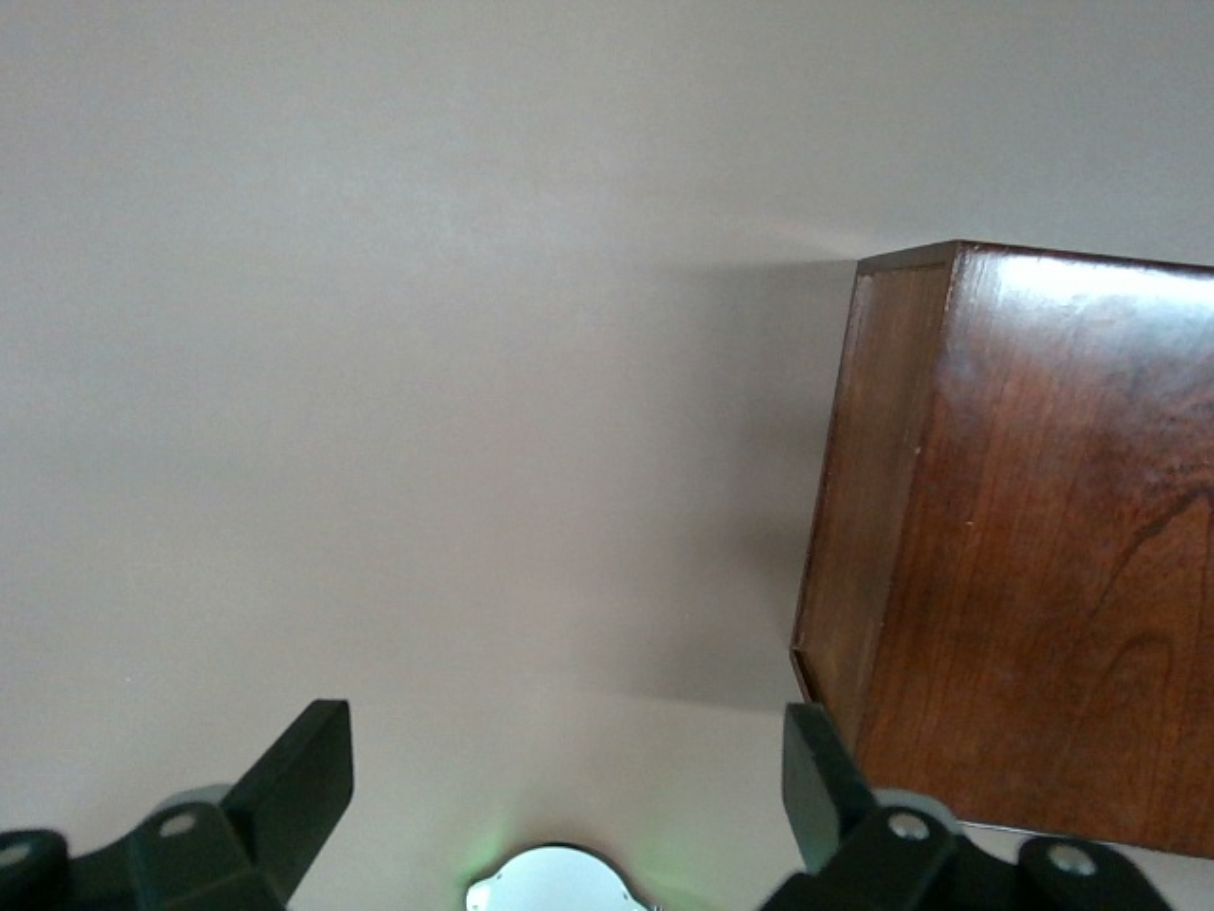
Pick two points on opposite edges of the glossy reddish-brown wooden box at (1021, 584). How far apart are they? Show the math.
Actual span ~ 34.0 cm
Edges: (995, 822), (1058, 252)
Span in the image = sqrt((1058 - 995)**2 + (822 - 252)**2) = 573 px
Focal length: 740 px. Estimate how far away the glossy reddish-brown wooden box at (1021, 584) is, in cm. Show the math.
Depth = focal length * actual span / span in the image = 740 * 34.0 / 573 = 43.9 cm
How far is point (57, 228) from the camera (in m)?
0.630
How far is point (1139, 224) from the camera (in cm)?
56.7
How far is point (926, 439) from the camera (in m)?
0.406
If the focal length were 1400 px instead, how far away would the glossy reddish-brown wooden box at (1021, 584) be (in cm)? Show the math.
Depth = focal length * actual span / span in the image = 1400 * 34.0 / 573 = 83.1 cm
